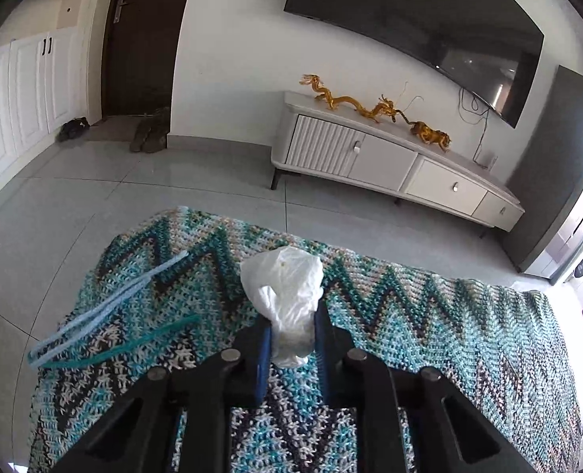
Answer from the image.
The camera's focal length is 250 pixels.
**Question:** Looking at this photo, what's the depth of the spot at pixel <293, 250>?
**Answer:** 5.2 inches

**Question:** What depth would a depth sensor at the camera report for the spot at pixel <152, 257>?
**Answer:** 5.3 inches

**Question:** What's the 3D distance the spot at pixel <296, 224> to the spot at pixel <272, 35>?
**Answer:** 34.6 inches

**Question:** How far would I have to move to get from the spot at pixel <152, 257> to the spot at pixel <161, 235> in a straight line?
**Answer:** 0.8 inches

**Question:** What's the distance from my viewpoint to the spot at pixel <329, 199>?
**Answer:** 45.7 inches

